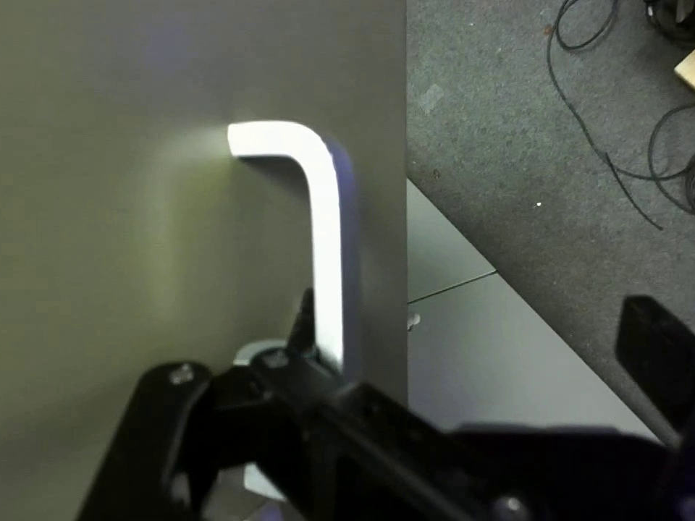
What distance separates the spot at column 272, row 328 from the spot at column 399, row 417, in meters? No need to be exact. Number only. 0.08
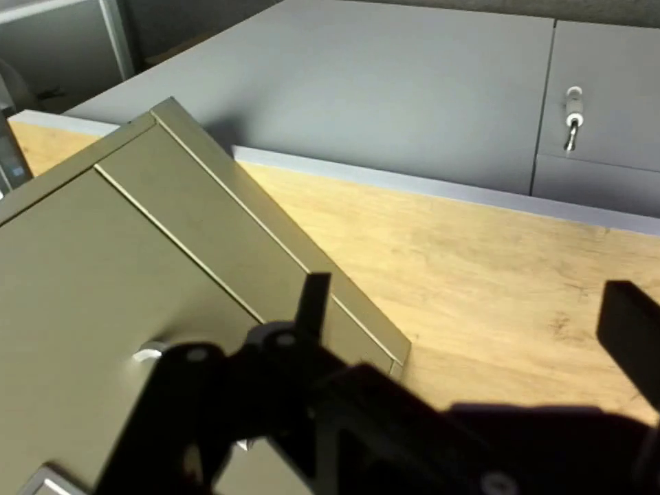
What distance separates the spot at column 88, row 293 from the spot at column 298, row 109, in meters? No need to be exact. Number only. 0.40
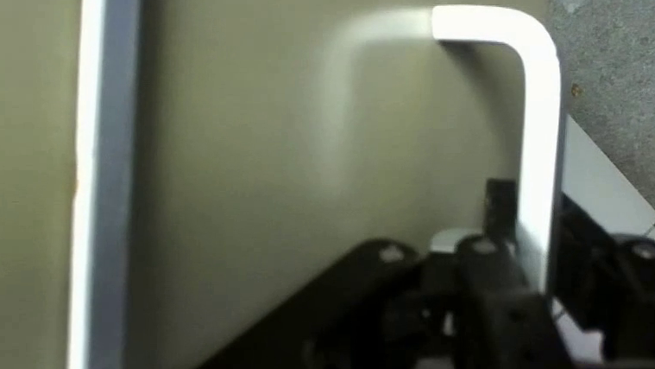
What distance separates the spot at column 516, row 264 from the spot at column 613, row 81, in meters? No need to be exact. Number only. 1.17
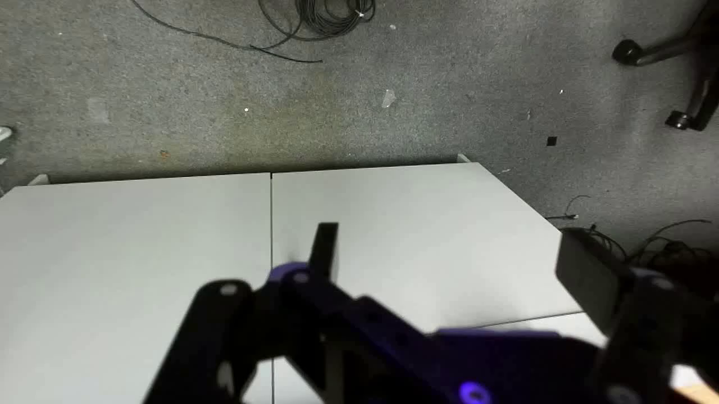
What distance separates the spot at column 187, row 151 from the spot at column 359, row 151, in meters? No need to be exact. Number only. 0.49
